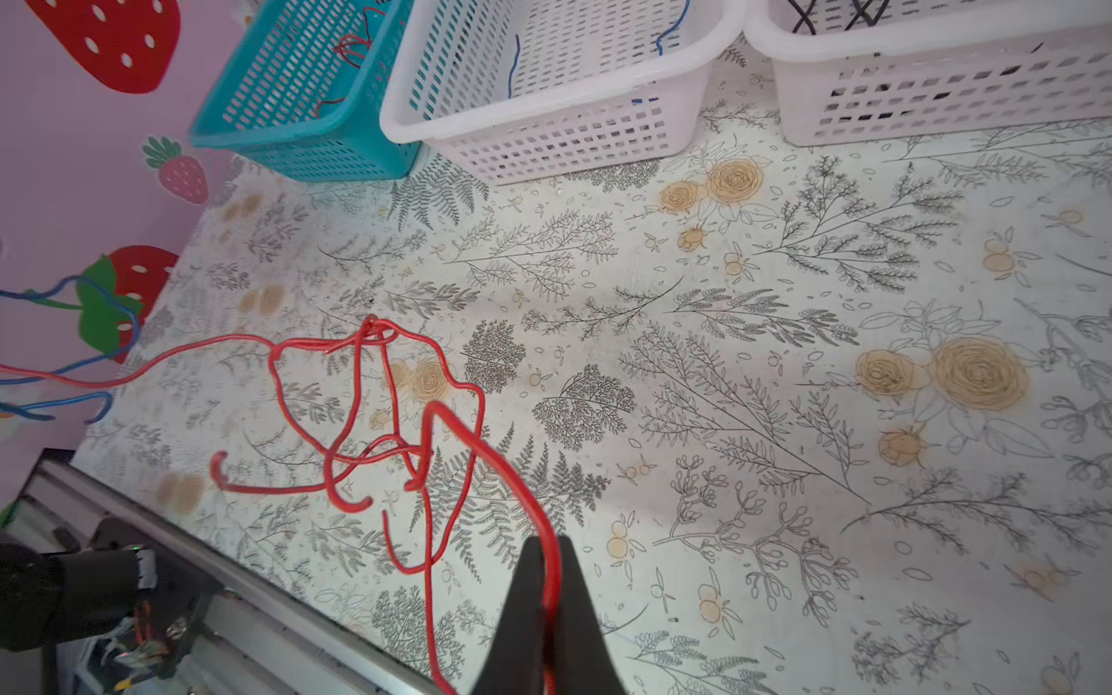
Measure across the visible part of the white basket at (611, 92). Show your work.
Physical size ~ 24.1 cm
Edges: (386, 91), (703, 91)
Apparent size = 703 - 386 = 317 px
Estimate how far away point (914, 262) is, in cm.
23.8
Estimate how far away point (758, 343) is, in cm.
25.4
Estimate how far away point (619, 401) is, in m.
0.273
